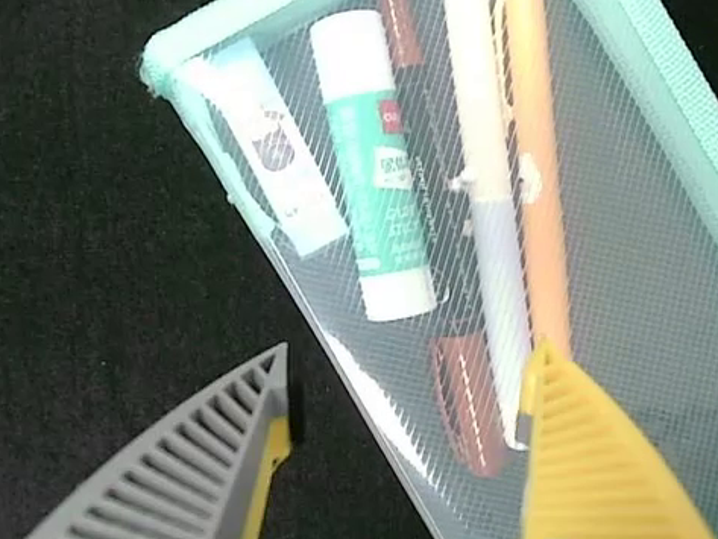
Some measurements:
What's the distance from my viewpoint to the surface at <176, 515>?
approximately 8.2 cm

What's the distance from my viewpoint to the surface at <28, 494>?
approximately 19.7 cm

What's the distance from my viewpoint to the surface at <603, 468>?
approximately 8.6 cm

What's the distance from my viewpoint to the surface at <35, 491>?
approximately 19.7 cm

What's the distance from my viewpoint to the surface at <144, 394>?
approximately 19.7 cm

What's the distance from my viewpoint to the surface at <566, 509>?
approximately 8.1 cm

